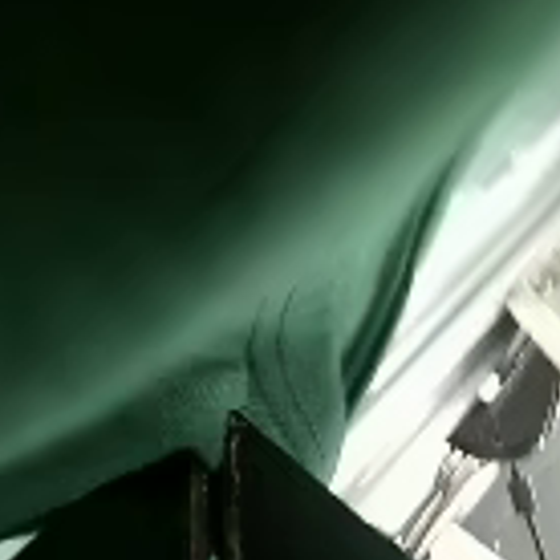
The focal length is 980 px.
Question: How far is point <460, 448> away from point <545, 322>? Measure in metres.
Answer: They're about 0.153 m apart.

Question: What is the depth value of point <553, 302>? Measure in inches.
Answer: Around 14.5 in.

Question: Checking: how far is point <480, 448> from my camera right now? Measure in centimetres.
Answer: Point <480, 448> sits about 49.3 cm away.

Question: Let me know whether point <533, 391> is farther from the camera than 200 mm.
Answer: yes

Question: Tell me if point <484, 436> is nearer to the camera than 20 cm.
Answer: no

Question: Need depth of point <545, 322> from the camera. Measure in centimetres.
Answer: That's 36.7 cm.

